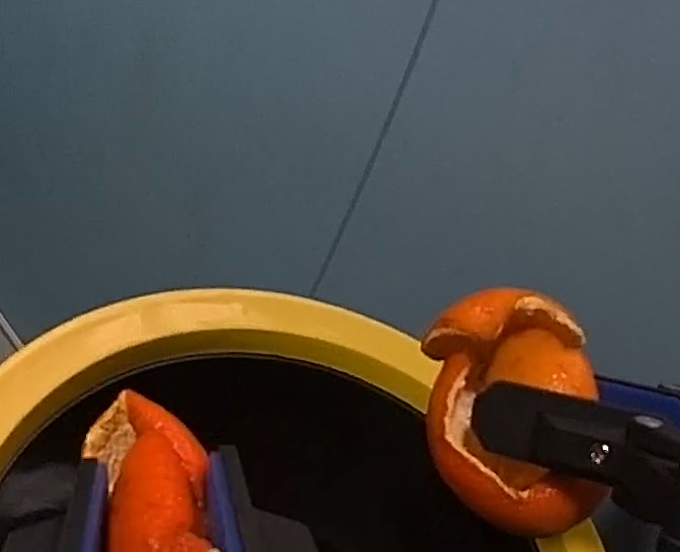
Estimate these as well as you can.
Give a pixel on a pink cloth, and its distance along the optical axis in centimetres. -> This image doesn't seem to have a pink cloth in it.
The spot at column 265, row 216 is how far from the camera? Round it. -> Approx. 47 cm
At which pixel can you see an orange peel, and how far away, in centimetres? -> column 165, row 545, 9 cm
